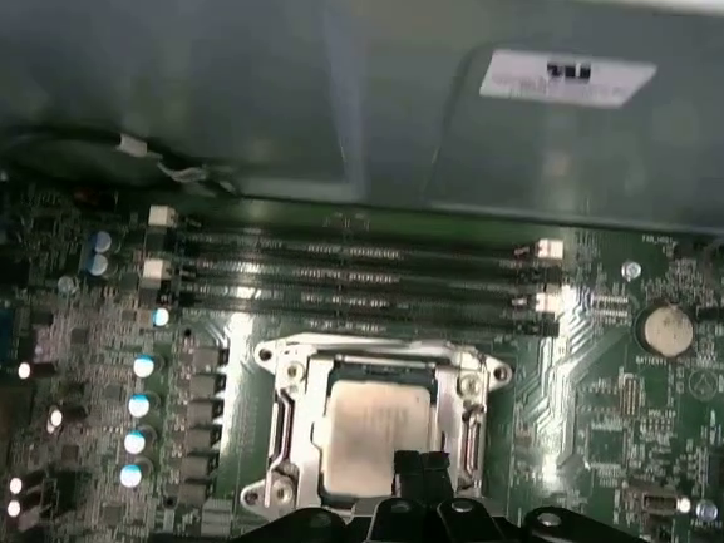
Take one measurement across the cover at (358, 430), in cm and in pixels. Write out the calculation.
Real size ≈ 8.3 cm
Endpoints: (271, 425), (485, 439)
Apparent size = √((485 − 271)² + (439 − 425)²) = 214 px
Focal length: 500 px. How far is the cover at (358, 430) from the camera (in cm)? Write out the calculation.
Depth = focal length × real size ÷ apparent size = 500 × 8.3 ÷ 214 = 19.4 cm
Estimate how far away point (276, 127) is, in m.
0.138
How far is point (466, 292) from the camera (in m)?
0.200
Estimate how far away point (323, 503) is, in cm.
18.8
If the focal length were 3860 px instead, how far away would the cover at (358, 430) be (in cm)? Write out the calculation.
Depth = focal length × real size ÷ apparent size = 3860 × 8.3 ÷ 214 = 149.7 cm
